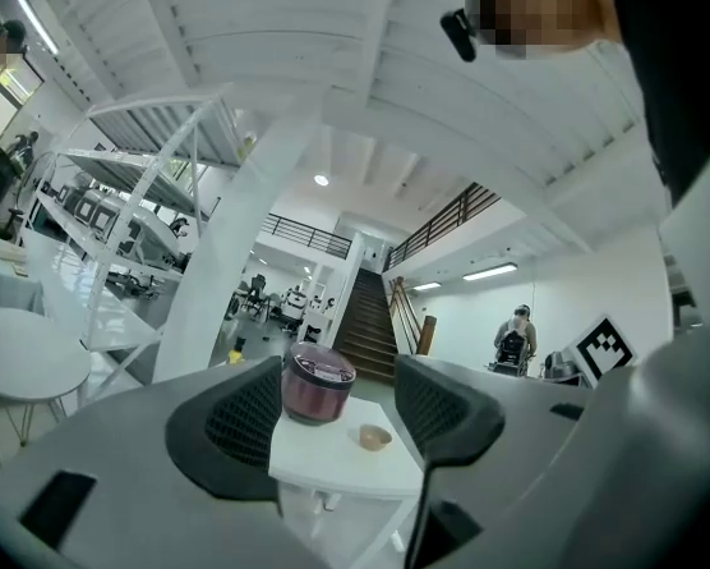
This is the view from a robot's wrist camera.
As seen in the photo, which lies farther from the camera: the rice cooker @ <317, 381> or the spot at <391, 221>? The spot at <391, 221>.
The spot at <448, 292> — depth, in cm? 473.6 centimetres.
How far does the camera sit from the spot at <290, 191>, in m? 6.910 metres.
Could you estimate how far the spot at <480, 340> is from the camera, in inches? 127.5 inches.
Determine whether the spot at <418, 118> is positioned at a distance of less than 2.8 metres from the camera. Yes.
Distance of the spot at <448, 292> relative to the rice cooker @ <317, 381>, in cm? 489.9 centimetres.
